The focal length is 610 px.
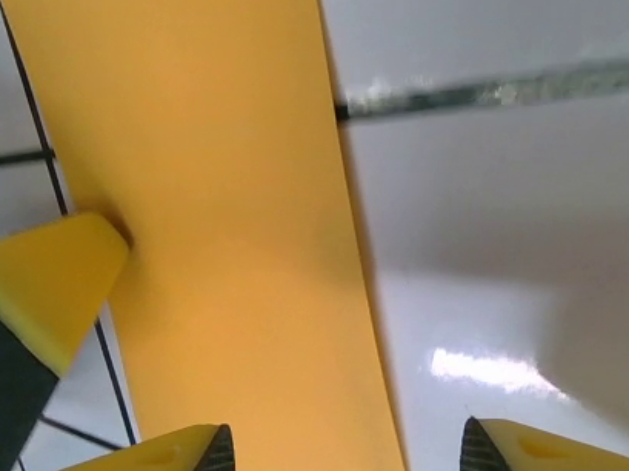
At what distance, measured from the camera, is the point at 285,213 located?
12.5cm

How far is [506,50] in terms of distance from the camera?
87 mm

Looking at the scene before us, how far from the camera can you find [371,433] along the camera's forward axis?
12.9 centimetres

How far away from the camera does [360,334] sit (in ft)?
0.402

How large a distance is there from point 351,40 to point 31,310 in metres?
0.090

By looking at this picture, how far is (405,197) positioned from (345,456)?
0.213ft

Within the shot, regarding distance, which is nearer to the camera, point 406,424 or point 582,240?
point 582,240

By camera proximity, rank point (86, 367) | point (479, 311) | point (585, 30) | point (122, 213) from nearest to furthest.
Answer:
point (585, 30)
point (479, 311)
point (122, 213)
point (86, 367)

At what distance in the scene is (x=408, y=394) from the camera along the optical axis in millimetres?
120

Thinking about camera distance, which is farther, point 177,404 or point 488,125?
point 177,404

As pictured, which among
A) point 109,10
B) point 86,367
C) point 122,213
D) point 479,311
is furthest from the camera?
point 86,367

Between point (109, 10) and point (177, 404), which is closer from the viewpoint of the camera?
point (109, 10)

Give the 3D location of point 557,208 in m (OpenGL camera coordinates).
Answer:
(0.037, 0.004, -0.090)

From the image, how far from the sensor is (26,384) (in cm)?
13.4

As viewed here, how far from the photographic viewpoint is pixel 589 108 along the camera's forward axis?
0.083 m

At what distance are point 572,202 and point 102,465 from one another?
7.4 centimetres

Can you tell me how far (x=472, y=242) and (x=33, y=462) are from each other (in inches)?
9.35

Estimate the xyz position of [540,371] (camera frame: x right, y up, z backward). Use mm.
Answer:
(38, -23, -100)

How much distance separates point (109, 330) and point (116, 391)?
0.024 meters

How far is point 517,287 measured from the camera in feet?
0.321

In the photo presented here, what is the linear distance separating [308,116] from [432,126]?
26 mm

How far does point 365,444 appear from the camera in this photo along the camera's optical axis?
131 millimetres

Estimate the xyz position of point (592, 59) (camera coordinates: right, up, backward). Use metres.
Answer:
(0.038, 0.024, -0.080)
